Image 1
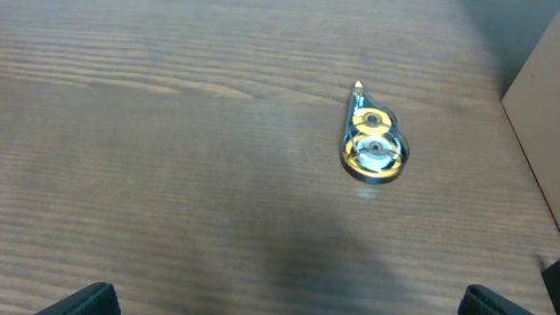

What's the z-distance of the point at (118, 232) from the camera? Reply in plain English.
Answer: The distance from the camera to the point at (118, 232) is 22.7 centimeters.
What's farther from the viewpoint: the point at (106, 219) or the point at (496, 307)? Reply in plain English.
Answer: For the point at (106, 219) versus the point at (496, 307), the deeper object is the point at (106, 219).
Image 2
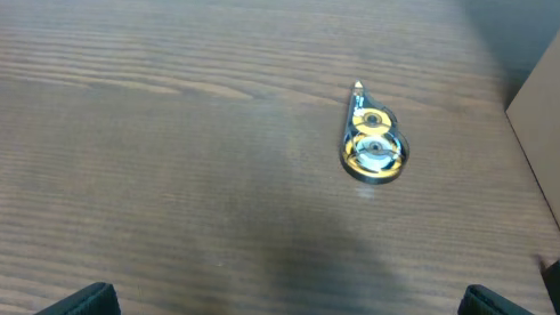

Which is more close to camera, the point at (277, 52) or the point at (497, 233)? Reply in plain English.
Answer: Depth-wise, of the point at (277, 52) and the point at (497, 233), the nearer is the point at (497, 233).
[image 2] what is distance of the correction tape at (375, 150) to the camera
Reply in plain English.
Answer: The camera sees the correction tape at (375, 150) at a depth of 25.7 centimeters.
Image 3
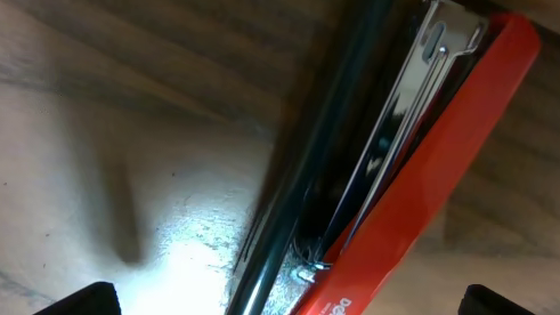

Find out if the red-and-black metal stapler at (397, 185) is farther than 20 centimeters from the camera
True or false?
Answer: false
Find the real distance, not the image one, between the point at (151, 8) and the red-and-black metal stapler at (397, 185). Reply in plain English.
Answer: The vector from the point at (151, 8) to the red-and-black metal stapler at (397, 185) has a length of 6.9 centimeters.
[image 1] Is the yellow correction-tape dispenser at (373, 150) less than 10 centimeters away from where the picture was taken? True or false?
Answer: false
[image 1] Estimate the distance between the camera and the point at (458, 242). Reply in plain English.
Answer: From the lens, the point at (458, 242) is about 22.6 centimeters away.
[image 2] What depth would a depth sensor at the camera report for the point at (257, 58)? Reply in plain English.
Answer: The point at (257, 58) sits 34.1 centimeters from the camera.
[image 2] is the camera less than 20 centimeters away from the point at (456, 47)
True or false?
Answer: false
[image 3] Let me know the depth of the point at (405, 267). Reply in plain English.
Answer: The camera sees the point at (405, 267) at a depth of 11.3 centimeters.
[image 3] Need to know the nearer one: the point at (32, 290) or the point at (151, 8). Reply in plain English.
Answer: Of the point at (32, 290) and the point at (151, 8), the lower depth value goes to the point at (151, 8).
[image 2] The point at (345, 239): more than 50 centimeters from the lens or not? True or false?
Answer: false
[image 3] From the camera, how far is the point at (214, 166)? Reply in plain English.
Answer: Along the camera's viewing axis, the point at (214, 166) is 9.9 centimeters out.
